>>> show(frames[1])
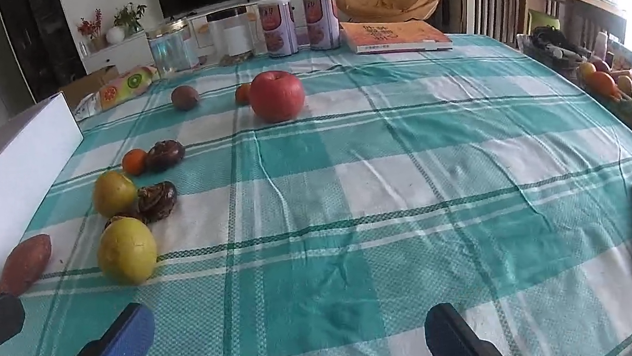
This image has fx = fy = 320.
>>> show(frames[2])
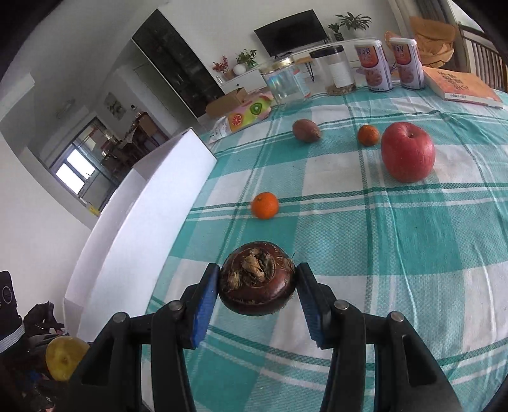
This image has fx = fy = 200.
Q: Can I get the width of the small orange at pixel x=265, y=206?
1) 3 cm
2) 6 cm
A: 1
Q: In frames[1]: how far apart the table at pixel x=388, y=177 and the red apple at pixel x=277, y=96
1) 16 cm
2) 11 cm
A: 1
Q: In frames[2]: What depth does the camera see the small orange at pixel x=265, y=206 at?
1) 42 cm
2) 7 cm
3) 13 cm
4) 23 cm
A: 4
